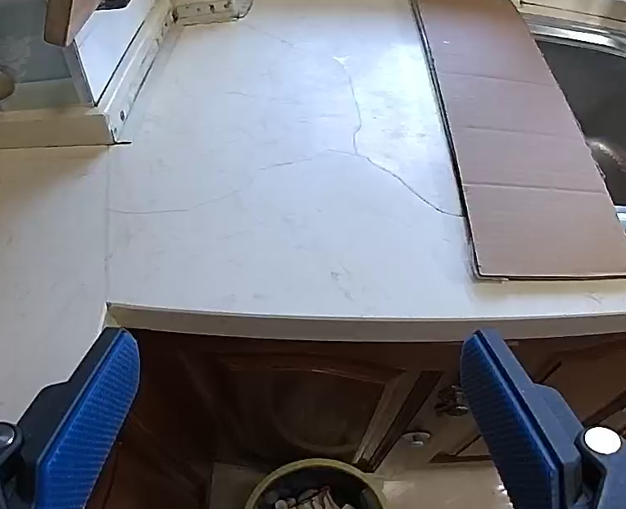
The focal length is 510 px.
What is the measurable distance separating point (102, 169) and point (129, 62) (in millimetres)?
138

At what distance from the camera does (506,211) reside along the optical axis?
1.420 feet

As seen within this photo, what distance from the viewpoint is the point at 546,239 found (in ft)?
1.365

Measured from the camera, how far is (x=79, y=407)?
0.090 m

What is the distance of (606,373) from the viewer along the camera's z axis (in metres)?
0.556

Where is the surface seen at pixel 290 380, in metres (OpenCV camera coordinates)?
(-0.023, 0.134, 0.526)

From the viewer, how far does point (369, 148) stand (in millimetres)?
488

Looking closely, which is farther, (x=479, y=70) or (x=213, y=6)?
(x=213, y=6)

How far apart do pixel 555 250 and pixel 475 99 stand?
20.7 cm

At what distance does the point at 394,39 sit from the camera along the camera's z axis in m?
0.609

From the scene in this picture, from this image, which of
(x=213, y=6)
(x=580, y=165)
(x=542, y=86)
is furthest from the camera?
(x=213, y=6)

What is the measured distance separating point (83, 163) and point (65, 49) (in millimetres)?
120

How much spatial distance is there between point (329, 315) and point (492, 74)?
37.5 centimetres

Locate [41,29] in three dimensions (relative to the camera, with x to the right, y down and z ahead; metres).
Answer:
(-0.249, -0.201, 0.382)

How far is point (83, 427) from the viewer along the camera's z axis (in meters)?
0.090

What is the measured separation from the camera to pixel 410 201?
0.448 m

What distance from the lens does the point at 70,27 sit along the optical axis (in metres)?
0.332

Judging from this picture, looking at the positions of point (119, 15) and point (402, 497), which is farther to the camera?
point (402, 497)

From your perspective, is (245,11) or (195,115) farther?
(245,11)

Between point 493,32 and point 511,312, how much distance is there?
16.99 inches

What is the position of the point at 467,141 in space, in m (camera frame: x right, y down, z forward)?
(0.156, -0.111, 0.485)

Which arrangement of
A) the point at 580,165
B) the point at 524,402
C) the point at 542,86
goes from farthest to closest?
the point at 542,86, the point at 580,165, the point at 524,402

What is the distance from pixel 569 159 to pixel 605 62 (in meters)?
0.350
